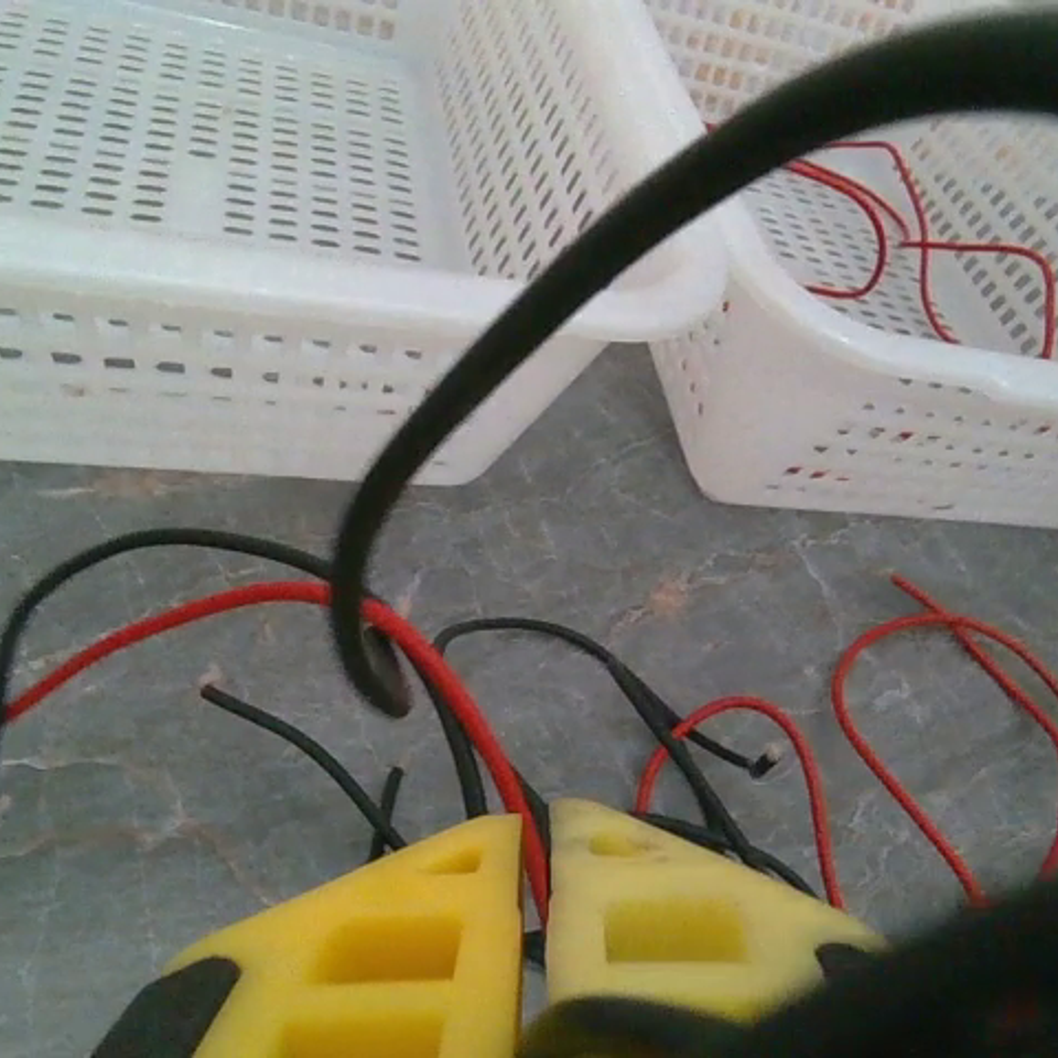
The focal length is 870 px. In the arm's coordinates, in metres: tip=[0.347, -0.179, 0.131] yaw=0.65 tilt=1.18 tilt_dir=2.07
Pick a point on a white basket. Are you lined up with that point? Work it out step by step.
White basket: at (179, 210)
Going straight down, the gripper lands at: (367, 1050)
Error right in the image: about -0.106 m
Error up in the image: about 0.261 m
Image right, in the arm's axes = (cos(yaw), sin(yaw)) = (cos(0.65), sin(0.65)) = (0.796, 0.605)
Image up, in the arm's axes = (-sin(yaw), cos(yaw)) = (-0.605, 0.796)
Move = error right * image right + error up * image up = -0.106 * (0.796, 0.605) + 0.261 * (-0.605, 0.796) = (-0.242, 0.144) m
New position = tip + move = (0.347, -0.179) + (-0.242, 0.144) = (0.105, -0.035) m
Distance to move = sqrt((-0.242)^2 + 0.144^2) = 0.282 m
Lined up (within 0.02 m)? 0.282 >= 0.02, so no
